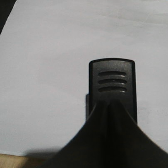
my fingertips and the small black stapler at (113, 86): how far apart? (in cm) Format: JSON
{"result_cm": 1.7}

